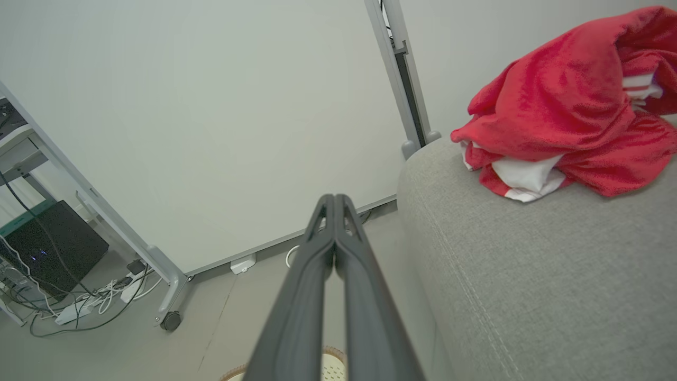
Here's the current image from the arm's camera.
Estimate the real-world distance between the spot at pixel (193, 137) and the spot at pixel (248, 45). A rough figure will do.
0.30 metres
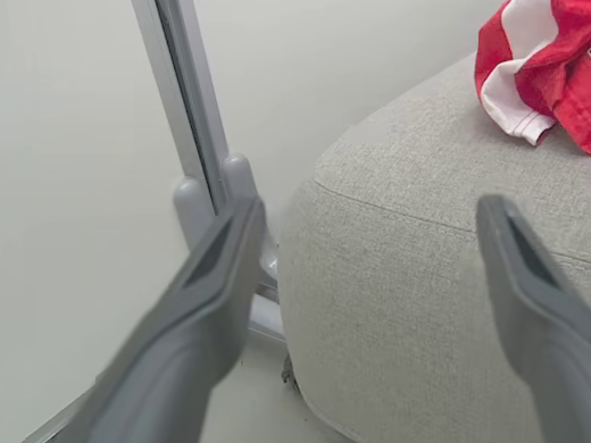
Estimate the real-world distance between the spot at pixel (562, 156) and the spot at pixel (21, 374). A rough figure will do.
0.55 metres
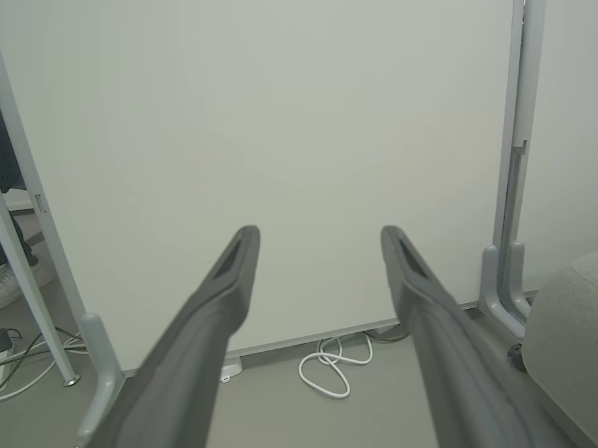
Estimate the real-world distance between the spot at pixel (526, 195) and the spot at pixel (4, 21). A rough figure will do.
1.10 metres
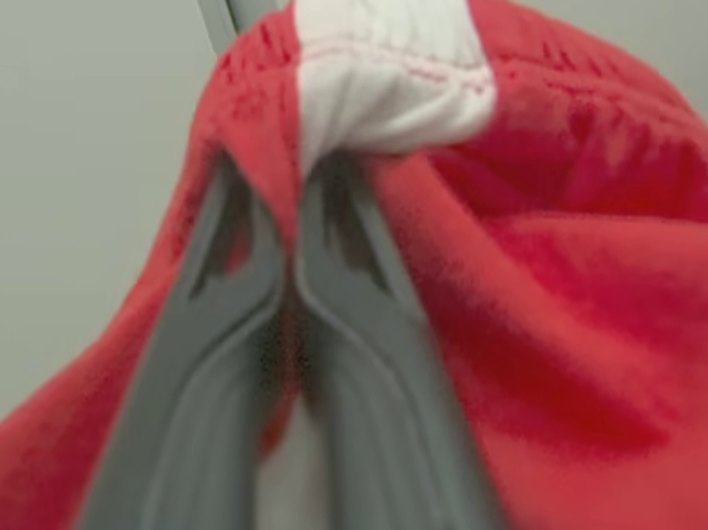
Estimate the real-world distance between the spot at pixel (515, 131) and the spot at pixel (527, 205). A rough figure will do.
0.01 metres
